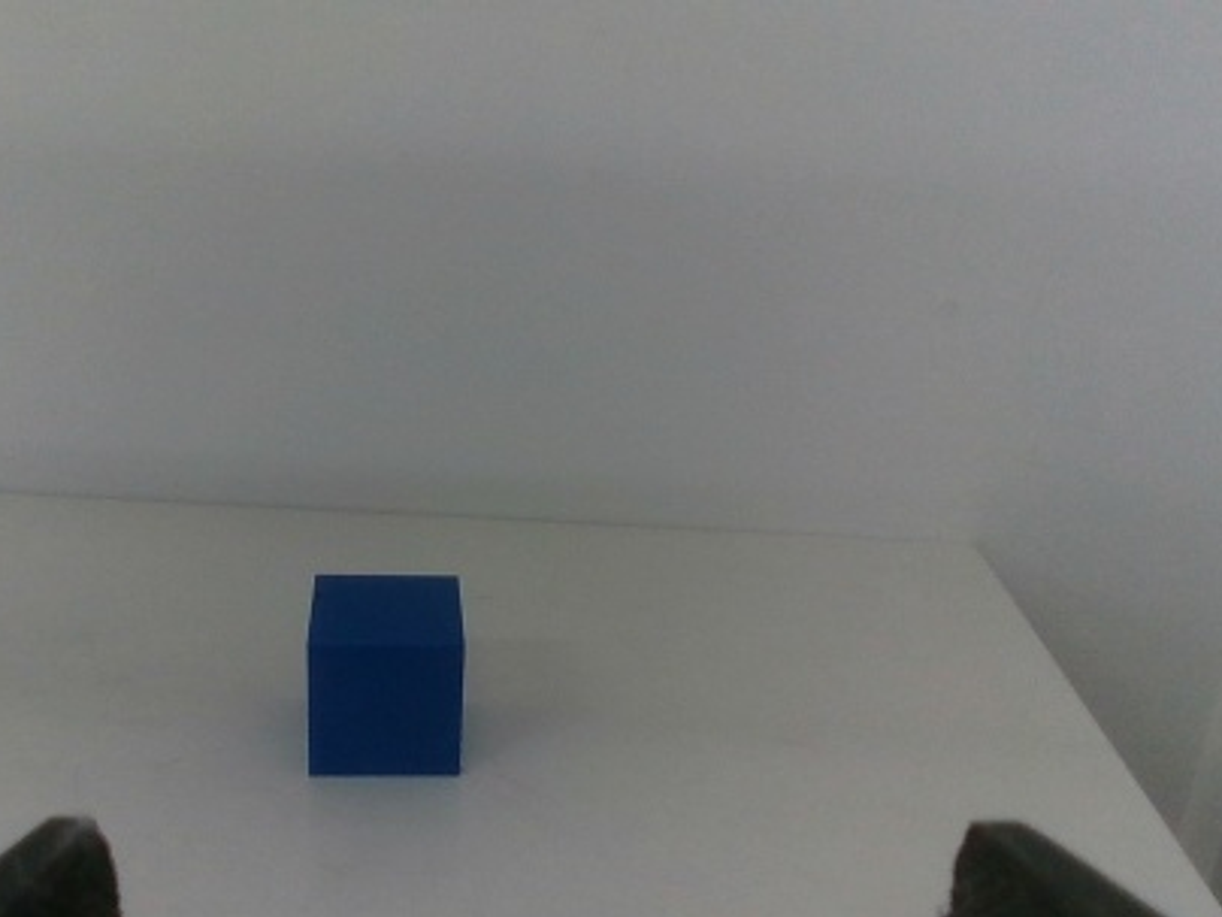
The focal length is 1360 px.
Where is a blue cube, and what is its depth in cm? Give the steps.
Location: (385, 624)
Opposite edges: (387, 576), (387, 773)
Size in pixels = 773 - 576 = 197 px
Physical size ≈ 6.6 cm
Distance = focal length · physical size / size in pixels = 1360 · 6.6 / 197 = 45.6 cm
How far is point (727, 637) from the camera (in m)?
0.560
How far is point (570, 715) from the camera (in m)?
0.497
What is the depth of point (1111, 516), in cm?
64.5
